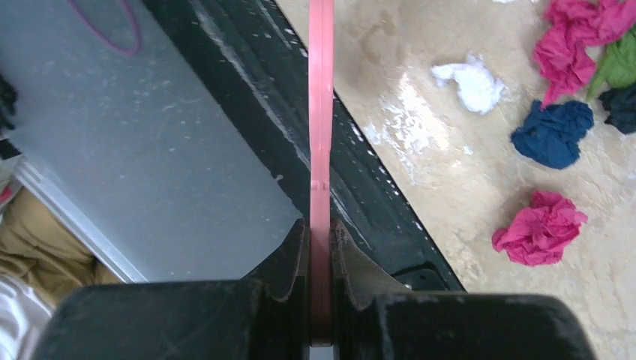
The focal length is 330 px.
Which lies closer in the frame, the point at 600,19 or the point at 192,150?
the point at 600,19

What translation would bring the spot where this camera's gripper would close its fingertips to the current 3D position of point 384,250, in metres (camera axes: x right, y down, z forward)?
(0.067, 0.046, 0.205)

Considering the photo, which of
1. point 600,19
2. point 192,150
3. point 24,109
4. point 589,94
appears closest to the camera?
point 600,19

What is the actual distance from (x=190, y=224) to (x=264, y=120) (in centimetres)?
21.8

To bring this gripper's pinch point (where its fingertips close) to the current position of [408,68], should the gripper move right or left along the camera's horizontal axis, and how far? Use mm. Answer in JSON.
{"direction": "right", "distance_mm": 68}

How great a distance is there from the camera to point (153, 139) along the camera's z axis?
391mm

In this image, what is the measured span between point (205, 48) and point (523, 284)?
38.3 centimetres

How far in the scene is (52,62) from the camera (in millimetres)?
385

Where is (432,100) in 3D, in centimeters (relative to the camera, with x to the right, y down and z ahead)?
(8.7, -6.8, 26.1)

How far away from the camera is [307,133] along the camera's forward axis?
0.315 m

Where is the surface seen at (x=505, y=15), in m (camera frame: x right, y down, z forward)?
(0.122, -0.113, 0.216)

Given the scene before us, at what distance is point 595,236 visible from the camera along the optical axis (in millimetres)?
270

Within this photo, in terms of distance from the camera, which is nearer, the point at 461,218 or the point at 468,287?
the point at 461,218

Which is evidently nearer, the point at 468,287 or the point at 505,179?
the point at 505,179

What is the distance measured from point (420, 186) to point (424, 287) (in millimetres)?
116

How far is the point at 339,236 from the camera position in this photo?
0.382 feet

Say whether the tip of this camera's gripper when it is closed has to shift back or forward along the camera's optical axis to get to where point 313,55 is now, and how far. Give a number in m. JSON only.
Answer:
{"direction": "back", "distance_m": 0.027}

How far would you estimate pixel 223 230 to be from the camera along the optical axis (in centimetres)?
43.3

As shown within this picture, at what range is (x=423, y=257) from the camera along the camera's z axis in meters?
0.342

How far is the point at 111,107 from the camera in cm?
38.8

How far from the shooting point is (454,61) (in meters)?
0.242

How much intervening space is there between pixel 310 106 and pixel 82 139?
454 millimetres

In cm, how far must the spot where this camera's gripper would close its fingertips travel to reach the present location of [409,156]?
17.3

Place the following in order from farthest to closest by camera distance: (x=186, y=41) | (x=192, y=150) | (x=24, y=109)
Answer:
1. (x=24, y=109)
2. (x=192, y=150)
3. (x=186, y=41)

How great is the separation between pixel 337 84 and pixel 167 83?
185mm

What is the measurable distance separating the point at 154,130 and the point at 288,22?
217 millimetres

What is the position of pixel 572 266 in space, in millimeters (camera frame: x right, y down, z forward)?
(224, 74, 291)
